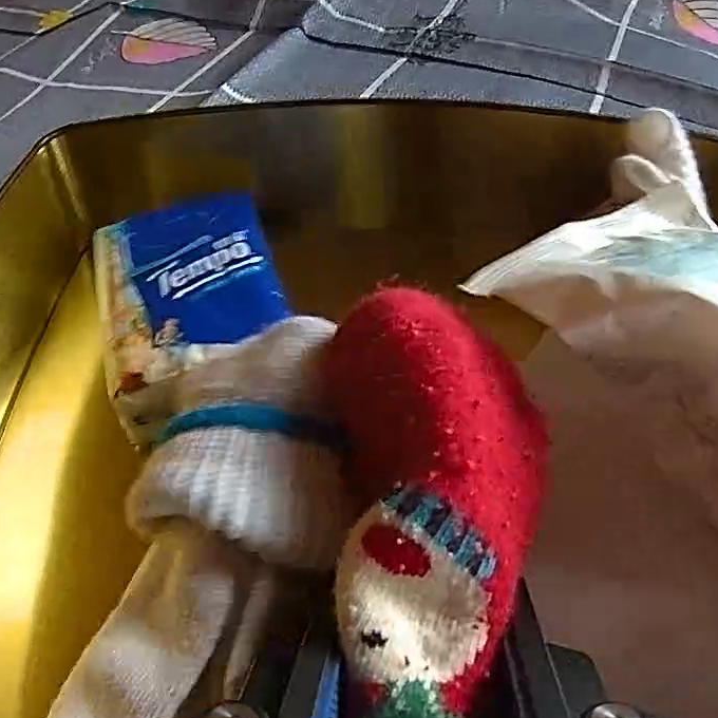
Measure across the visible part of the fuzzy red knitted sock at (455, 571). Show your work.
Physical size ≈ 2.8 cm
Edges: (338, 571), (520, 571)
Size in pixels = 520 - 338 = 182 px
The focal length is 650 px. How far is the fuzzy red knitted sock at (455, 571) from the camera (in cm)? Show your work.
Depth = focal length · physical size / size in pixels = 650 · 2.8 / 182 = 10.0 cm
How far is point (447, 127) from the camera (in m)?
0.186
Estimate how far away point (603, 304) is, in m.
0.133
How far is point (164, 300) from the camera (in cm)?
16.7
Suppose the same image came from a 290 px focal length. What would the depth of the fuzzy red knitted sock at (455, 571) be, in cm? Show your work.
Depth = focal length · physical size / size in pixels = 290 · 2.8 / 182 = 4.5 cm
